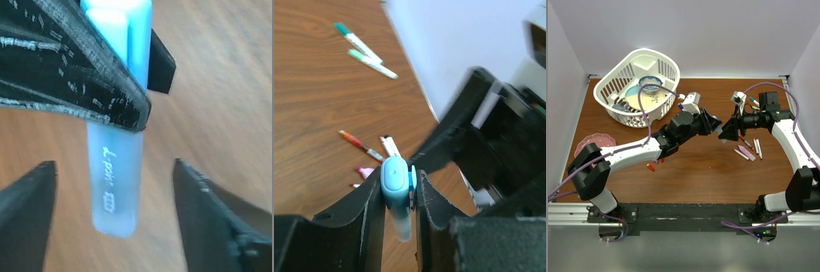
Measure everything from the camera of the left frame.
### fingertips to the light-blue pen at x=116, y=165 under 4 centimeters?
Yes.

